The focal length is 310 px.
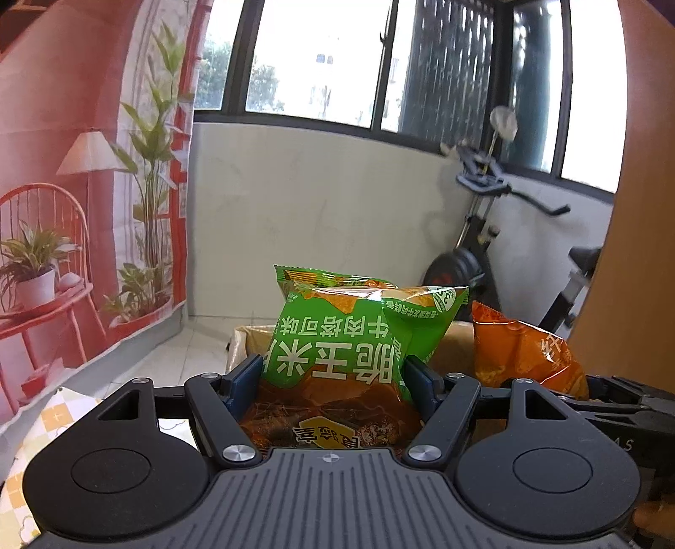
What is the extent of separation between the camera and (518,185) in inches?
49.07

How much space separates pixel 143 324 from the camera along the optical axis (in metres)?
1.030

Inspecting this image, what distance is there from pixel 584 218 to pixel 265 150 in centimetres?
134.6

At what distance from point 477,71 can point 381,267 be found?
4.401 ft

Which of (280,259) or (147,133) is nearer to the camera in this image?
(147,133)

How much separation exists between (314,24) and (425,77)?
66.2 centimetres

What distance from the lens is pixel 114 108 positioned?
65.9cm

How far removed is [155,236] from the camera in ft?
3.331

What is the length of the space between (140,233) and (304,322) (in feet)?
3.454

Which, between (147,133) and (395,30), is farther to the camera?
(395,30)

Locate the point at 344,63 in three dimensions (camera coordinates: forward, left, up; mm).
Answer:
(1308, -68, 1108)

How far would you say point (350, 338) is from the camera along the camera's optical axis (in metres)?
0.124

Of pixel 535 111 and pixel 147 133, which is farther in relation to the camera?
pixel 535 111

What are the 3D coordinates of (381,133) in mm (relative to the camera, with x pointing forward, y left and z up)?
(1450, -253, 759)

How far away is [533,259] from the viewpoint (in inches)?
46.22

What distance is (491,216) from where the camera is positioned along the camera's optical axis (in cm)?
142.8

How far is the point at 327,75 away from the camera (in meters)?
1.323

